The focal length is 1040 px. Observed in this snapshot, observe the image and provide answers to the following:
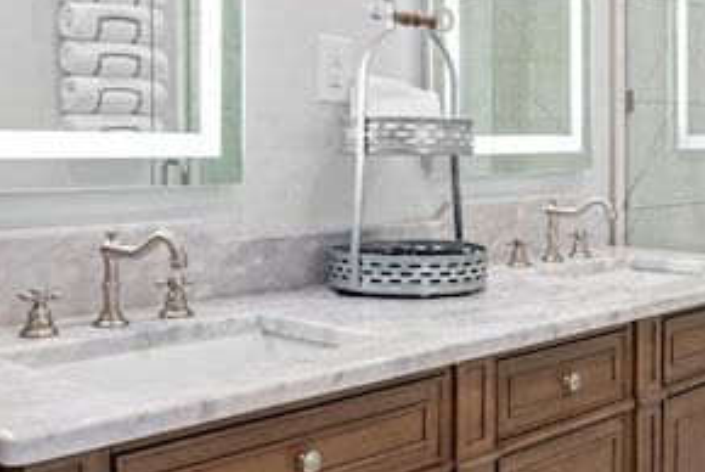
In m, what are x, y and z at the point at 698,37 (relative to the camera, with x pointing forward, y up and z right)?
(2.67, 0.53, 0.93)

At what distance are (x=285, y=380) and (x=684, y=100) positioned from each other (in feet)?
5.92

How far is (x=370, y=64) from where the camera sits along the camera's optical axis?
2.06 metres

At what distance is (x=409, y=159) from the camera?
7.23 feet

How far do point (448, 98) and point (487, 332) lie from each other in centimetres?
79

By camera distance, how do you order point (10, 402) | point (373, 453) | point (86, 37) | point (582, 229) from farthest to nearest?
1. point (582, 229)
2. point (86, 37)
3. point (373, 453)
4. point (10, 402)

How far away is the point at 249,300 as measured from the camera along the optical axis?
1842 mm

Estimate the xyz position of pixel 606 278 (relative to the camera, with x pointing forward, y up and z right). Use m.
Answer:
(2.23, -0.09, 0.55)

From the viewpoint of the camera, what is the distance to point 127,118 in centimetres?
173

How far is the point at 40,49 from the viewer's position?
5.31 ft

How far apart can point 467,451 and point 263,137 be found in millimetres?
711

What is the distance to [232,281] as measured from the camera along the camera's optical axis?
1.87m

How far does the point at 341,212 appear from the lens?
207 cm

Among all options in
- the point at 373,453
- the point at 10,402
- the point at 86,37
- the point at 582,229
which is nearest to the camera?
the point at 10,402

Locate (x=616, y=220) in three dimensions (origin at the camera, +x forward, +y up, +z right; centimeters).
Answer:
(265, 4, 68)

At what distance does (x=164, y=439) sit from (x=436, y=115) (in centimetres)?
102

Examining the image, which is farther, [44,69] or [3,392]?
[44,69]

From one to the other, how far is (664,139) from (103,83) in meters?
1.59

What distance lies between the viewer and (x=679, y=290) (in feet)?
6.19

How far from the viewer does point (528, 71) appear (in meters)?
2.43

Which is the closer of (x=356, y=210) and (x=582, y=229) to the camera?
(x=356, y=210)

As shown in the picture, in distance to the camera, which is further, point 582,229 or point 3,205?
point 582,229

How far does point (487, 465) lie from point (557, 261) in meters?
0.92
